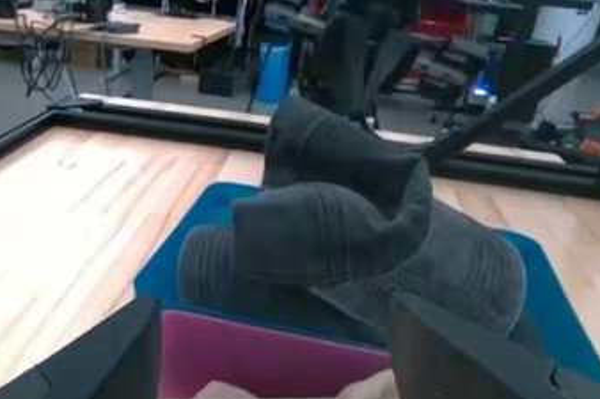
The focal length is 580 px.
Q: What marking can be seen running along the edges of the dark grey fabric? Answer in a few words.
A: Parallel lines of stitching
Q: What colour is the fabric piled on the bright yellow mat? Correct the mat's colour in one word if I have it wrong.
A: Blue
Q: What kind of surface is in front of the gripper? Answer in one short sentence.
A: It is a light wooden tabletop with a black frame along its edges.
Q: Is the point at <347, 247> less than 20cm away from the gripper tips or not?
A: no
